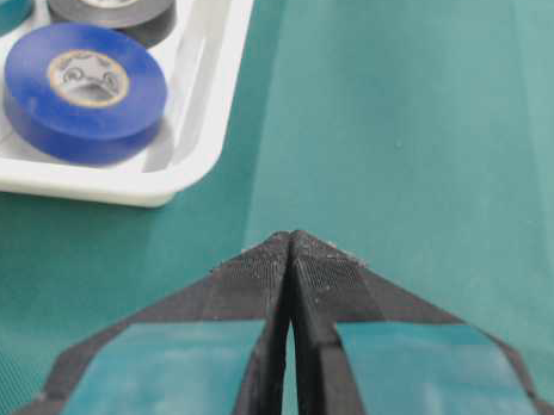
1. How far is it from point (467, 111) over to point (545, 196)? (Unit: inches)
2 in
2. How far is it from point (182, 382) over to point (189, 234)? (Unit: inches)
6 in
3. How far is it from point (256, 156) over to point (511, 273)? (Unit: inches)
4 in
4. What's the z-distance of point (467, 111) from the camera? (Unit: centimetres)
The camera is 29 cm from point (467, 111).
